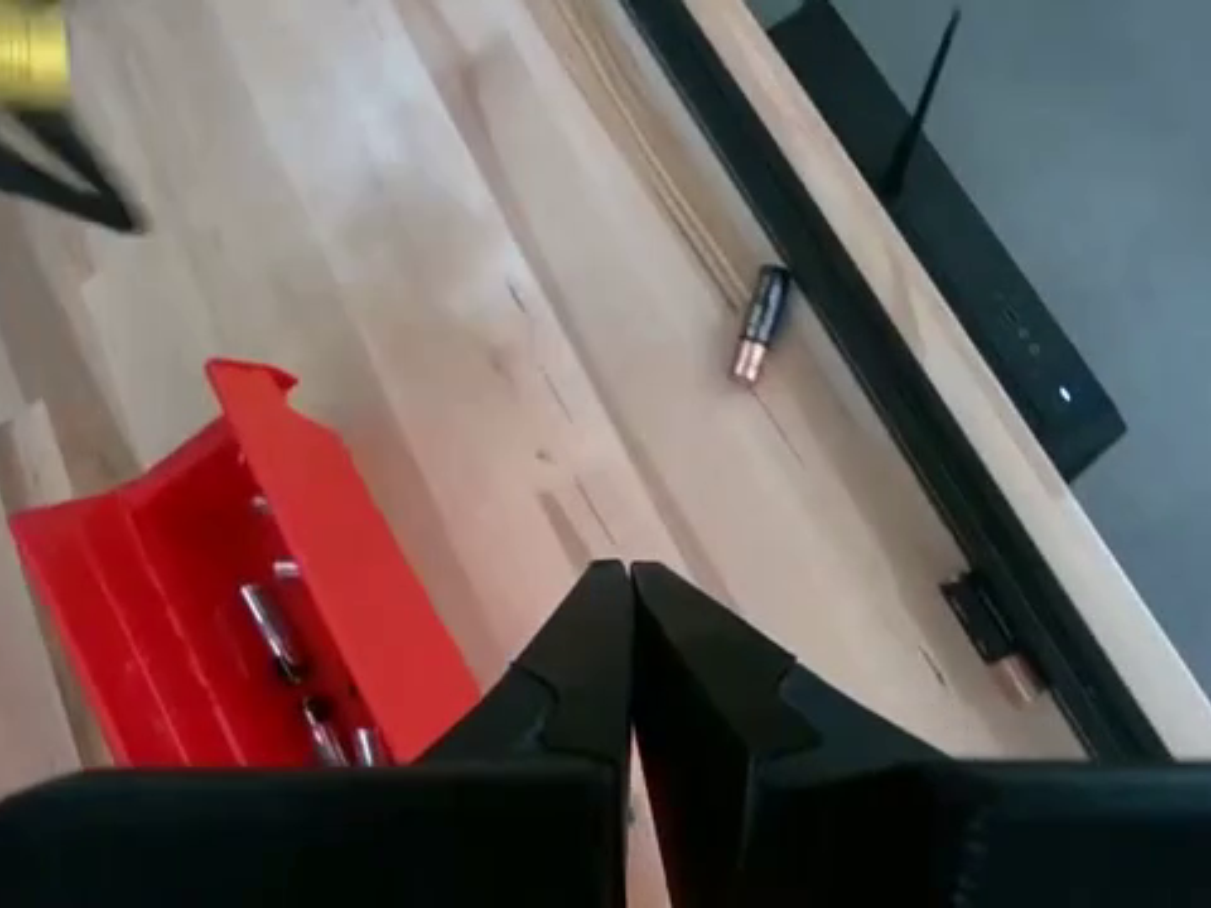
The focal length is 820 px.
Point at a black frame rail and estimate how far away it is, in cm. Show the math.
Location: (1096, 702)
Opposite edges: (868, 396), (919, 364)
Size in the image = √((919 − 868)² + (396 − 364)²) = 60 px
True size ≈ 2.2 cm
Depth = focal length × true size ÷ size in the image = 820 × 2.2 ÷ 60 = 30.1 cm
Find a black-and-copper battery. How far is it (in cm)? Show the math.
Location: (773, 298)
Opposite edges: (739, 382), (782, 269)
Size in the image = √((782 − 739)² + (382 − 269)²) = 121 px
True size ≈ 4.9 cm
Depth = focal length × true size ÷ size in the image = 820 × 4.9 ÷ 121 = 33.2 cm
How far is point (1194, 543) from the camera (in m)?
1.02
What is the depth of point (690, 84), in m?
0.36
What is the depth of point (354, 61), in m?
0.42
